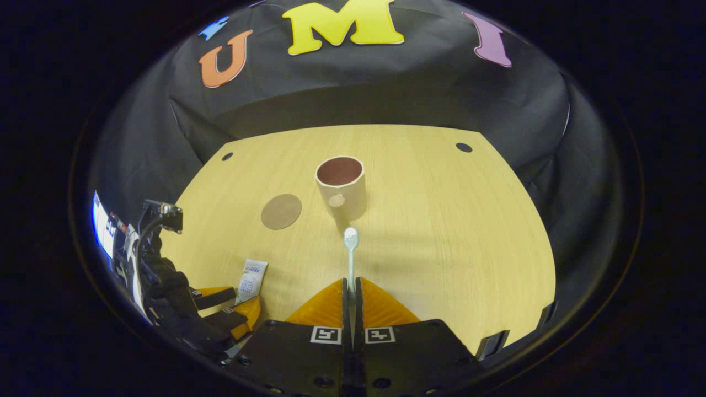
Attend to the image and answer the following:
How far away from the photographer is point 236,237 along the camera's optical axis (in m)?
0.310

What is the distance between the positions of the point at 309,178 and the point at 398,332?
393 mm

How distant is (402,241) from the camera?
281mm

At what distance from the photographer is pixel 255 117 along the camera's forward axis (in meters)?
0.528

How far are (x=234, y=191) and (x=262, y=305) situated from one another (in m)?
0.348

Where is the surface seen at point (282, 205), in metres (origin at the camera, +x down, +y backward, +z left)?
(0.002, -0.357, 0.152)

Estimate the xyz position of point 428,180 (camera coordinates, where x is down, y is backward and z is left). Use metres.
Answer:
(-0.062, -0.369, -0.167)

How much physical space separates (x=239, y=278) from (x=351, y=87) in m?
0.615

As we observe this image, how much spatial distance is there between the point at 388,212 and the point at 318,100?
0.462 metres

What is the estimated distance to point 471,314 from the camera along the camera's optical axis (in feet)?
0.575

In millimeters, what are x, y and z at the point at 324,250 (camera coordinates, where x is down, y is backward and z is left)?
(86, -283, 49)

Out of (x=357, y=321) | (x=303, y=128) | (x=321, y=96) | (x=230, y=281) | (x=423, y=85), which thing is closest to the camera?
(x=357, y=321)

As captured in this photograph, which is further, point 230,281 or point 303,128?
point 303,128

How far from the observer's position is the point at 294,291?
23.5 centimetres

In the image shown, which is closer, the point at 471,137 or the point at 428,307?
the point at 428,307

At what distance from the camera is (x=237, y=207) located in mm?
367

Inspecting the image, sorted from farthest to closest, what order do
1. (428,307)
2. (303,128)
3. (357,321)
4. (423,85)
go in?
(303,128)
(423,85)
(428,307)
(357,321)

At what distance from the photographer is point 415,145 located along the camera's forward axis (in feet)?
1.524

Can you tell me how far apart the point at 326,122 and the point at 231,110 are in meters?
0.409

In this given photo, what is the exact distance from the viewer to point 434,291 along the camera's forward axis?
8.49 inches

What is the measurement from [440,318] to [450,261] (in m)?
0.107

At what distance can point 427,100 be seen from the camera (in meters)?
0.427

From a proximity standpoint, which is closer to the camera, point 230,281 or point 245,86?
point 230,281
